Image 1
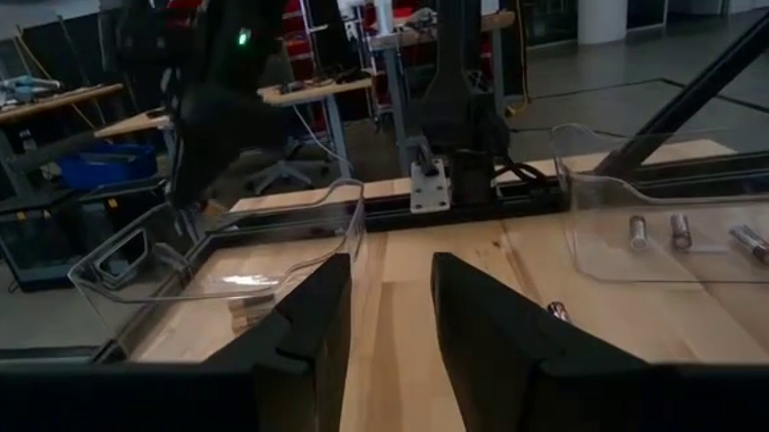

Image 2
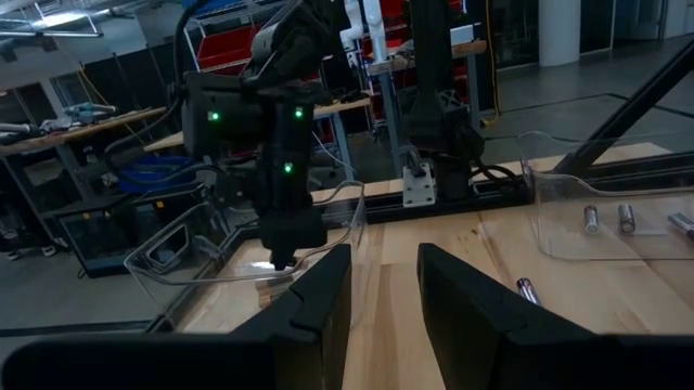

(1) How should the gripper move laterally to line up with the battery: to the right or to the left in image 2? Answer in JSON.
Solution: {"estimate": "right"}
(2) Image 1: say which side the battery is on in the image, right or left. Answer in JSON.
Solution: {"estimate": "right"}
